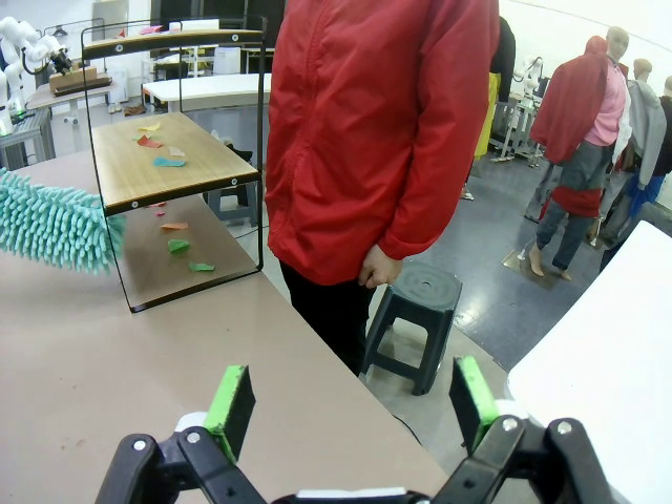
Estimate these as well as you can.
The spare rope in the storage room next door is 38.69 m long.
Operator: Compute the depth of the surface at (442, 251) in camera coordinates. In inches, please.
Robot: 90.9 inches
Operator: distance from camera to the surface at (439, 407)? In inches, please.
Robot: 52.5 inches
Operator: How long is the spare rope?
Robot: The spare rope is 38.69 m long.
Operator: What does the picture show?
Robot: A person in a red jacket stands by a table with a two-level rack holding colourful scraps and a fluffy turquoise duster beside it, with a stool and dressed mannequins in the room behind.
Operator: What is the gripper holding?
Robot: Nothing
Operator: distance camera the red jacket at pixel (377, 138)
In inches, please.
Robot: 21.5 inches
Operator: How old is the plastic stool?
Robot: Can't tell from the photo
Operator: From this vantage point, how far off is the surface at (629, 268)? In inches, please.
Robot: 29.1 inches
